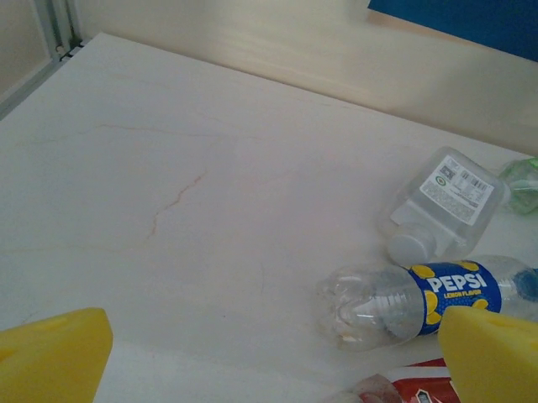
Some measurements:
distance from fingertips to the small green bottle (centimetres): 44.9
